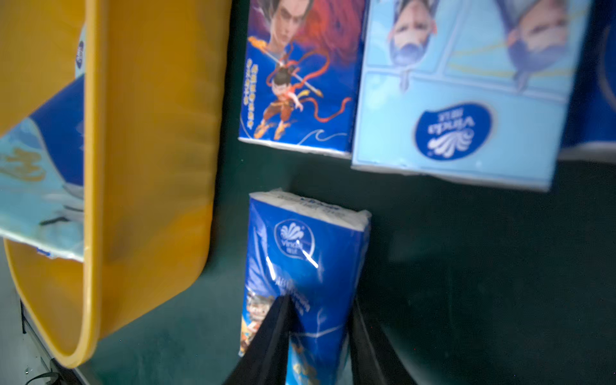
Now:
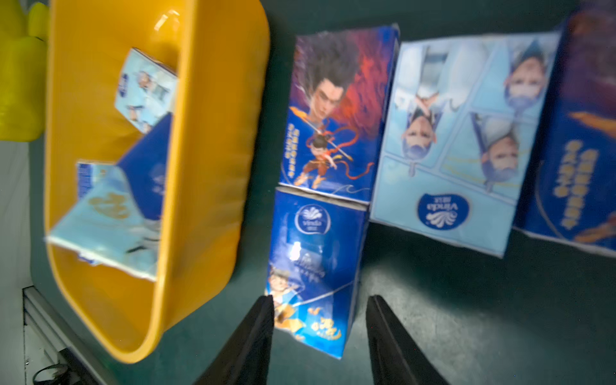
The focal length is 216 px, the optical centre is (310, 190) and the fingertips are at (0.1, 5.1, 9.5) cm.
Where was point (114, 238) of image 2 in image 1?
[22, 205]
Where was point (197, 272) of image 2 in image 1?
[150, 256]
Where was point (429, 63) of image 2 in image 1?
out of view
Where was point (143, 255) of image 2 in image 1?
[66, 229]
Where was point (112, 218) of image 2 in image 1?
[20, 179]
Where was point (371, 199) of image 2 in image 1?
[353, 137]
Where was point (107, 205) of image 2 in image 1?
[12, 163]
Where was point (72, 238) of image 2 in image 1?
out of view
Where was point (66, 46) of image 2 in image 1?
out of view
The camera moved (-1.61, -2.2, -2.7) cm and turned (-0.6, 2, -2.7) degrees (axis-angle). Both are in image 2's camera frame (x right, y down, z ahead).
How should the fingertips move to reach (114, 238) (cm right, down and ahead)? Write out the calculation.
Match in image 1: (22, 205)
Lens distortion: small
Corrected for the turn = (22, 205) rotated by (0.6, -2, 2.7) degrees = (0, 189)
Disparity in x = 0 - 114 = -114 px
Pixels from centre = 0 - 310 = -310 px
Depth = (focal length * move right - pixels from centre * move ahead) / disparity = (216 * (-1.61) - (-310) * (-2.7)) / (-114) = (-347.76 - 837) / (-114) = -1184.76 / (-114) = 10.4 cm
Right of the camera = (x - centre x) * depth / focal length = (114 - 310) * 10.4 / 216 = -9.4 cm
Down from the camera = (y - centre y) * depth / focal length = (238 - 190) * 10.4 / 216 = 2.3 cm
From the fingertips = (right, down, depth) - fingertips = (-9.4, 2.3, 10.4) - (0.1, 5.1, 9.5) = (-9.5, -2.8, 0.9) cm
If I closed now, would that point be between the fingertips? no
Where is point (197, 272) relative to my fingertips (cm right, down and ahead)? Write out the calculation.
Match in image 1: (150, 256)
Lens distortion: small
Corrected for the turn = (150, 256) rotated by (0.6, -2, 2.7) degrees = (136, 247)
Disparity in x = 136 - 197 = -61 px
Pixels from centre = 136 - 310 = -174 px
Depth = (focal length * move right - pixels from centre * move ahead) / disparity = (216 * (-1.61) - (-174) * (-2.7)) / (-61) = (-347.76 - 469.8) / (-61) = -817.56 / (-61) = 13.4 cm
Right of the camera: about -7.1 cm
Down from the camera: about 4.8 cm
From the fingertips = (right, down, depth) - fingertips = (-7.1, 4.8, 13.4) - (0.1, 5.1, 9.5) = (-7.2, -0.3, 3.9) cm
If I closed now, would that point be between the fingertips? no
